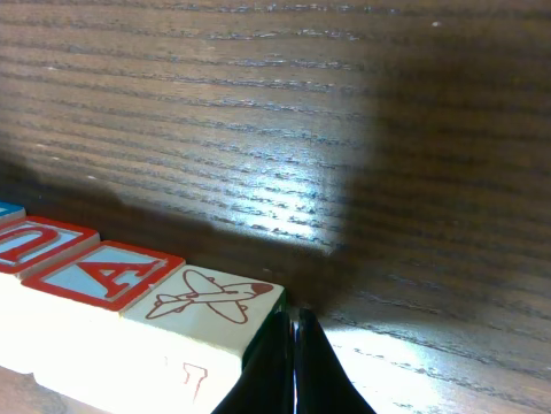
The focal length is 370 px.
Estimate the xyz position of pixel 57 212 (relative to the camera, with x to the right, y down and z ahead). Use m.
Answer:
(-0.070, 0.002, 0.121)

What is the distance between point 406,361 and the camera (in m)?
0.10

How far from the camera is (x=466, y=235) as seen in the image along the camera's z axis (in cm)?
8.1

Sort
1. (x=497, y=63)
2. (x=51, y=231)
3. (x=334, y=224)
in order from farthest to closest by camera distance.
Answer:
1. (x=51, y=231)
2. (x=334, y=224)
3. (x=497, y=63)

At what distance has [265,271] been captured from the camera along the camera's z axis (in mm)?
101

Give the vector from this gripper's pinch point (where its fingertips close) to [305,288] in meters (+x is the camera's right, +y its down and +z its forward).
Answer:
(0.005, -0.013, 0.004)

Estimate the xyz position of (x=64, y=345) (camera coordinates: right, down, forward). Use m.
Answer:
(-0.050, 0.033, 0.090)

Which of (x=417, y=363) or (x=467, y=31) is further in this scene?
(x=417, y=363)

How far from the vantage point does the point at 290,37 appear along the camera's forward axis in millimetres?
81

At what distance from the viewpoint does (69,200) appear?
118 mm

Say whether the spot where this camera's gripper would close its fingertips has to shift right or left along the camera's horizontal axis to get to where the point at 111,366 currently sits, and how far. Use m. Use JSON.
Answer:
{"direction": "left", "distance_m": 0.040}

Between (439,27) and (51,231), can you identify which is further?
(51,231)

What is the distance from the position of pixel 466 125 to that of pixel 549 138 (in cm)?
1.5

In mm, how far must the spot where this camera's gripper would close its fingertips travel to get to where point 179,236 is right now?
42

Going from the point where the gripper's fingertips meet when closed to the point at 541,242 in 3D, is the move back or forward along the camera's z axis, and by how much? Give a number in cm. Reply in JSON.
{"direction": "back", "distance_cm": 1.9}

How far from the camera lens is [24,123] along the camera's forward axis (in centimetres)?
11.5

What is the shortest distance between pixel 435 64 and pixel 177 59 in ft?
0.20

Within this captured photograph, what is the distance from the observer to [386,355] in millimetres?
97

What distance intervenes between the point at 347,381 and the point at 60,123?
0.341 ft

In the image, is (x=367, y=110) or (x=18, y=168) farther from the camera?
(x=18, y=168)

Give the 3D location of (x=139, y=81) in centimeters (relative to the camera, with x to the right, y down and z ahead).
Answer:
(-3.5, -3.3, 9.7)

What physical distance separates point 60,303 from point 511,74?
0.353 ft

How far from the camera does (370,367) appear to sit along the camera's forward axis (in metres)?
0.10

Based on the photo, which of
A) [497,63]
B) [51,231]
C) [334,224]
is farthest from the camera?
[51,231]

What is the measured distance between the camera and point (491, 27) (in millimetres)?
69

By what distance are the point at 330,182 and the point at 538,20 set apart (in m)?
0.05
